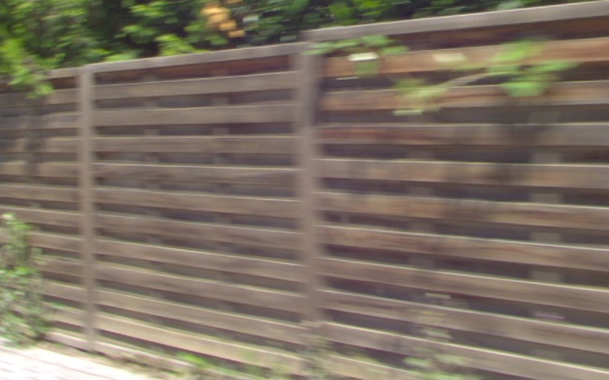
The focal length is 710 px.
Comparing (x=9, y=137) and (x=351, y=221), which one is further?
(x=9, y=137)

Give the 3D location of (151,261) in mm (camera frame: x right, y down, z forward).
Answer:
(-916, 410, 4307)

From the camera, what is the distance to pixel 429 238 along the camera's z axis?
3.19m

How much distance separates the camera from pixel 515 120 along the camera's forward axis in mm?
2917

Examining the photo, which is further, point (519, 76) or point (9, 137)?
point (9, 137)

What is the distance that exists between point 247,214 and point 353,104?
88 cm

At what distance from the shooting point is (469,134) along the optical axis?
9.93 feet

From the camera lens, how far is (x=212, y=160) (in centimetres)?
395

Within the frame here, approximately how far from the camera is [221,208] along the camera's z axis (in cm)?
392

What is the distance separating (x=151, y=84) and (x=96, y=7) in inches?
31.4

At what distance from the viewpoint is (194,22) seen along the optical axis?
4625mm

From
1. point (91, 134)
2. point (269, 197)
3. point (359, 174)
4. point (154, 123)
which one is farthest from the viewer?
point (91, 134)

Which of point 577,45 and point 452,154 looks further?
point 452,154

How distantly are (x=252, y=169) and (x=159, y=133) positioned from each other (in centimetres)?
77

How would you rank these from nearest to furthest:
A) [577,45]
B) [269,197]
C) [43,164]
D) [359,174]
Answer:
[577,45] < [359,174] < [269,197] < [43,164]

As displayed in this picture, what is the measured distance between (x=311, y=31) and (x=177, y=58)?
801 millimetres

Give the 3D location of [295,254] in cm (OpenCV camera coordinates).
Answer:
(-4, 31, 367)

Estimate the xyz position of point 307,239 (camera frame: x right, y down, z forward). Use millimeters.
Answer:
(18, 236, 3582)

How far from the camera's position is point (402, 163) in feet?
10.6

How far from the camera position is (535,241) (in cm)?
292

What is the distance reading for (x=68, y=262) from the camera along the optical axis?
4804mm

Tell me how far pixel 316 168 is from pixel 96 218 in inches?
69.8

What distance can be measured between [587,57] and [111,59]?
3131 millimetres
